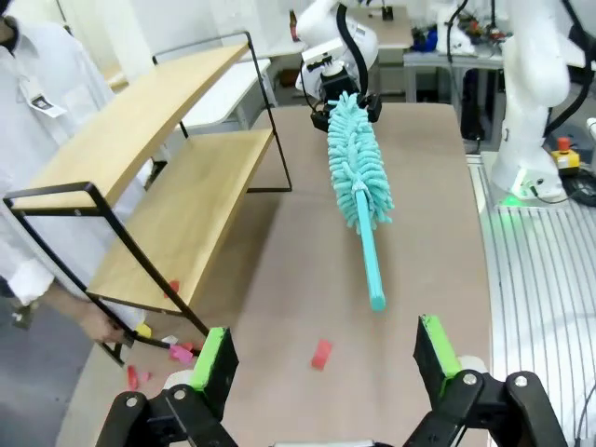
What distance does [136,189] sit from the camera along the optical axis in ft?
2.395

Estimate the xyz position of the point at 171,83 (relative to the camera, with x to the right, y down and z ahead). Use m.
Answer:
(-0.190, -0.212, 0.435)

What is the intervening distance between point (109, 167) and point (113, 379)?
156.5 centimetres

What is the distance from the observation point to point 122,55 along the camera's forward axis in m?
1.648

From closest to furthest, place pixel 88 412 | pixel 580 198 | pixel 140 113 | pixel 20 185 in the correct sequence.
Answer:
pixel 140 113, pixel 20 185, pixel 580 198, pixel 88 412

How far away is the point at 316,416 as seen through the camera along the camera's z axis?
418mm

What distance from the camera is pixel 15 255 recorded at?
0.493 metres

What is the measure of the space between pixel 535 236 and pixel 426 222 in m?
0.349

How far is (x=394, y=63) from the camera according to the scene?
9.526 feet

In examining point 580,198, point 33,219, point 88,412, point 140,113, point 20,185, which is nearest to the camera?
point 140,113

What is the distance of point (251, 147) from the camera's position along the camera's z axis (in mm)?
602

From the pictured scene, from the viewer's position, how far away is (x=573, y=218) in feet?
2.287

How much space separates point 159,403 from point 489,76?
2459 millimetres

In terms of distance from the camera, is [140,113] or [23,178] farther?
[23,178]

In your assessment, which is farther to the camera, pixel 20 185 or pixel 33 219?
pixel 33 219

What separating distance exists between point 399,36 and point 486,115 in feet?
2.650

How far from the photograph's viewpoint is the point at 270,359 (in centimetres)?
49.2

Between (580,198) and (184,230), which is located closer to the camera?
(184,230)

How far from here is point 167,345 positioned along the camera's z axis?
530 millimetres

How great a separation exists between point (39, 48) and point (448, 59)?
70.75 inches

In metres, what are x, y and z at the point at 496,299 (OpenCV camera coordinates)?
(0.407, 0.147, 0.619)

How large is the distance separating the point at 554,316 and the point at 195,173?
0.775m

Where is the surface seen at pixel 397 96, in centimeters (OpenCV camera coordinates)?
(90.3, -126.8, 297.8)
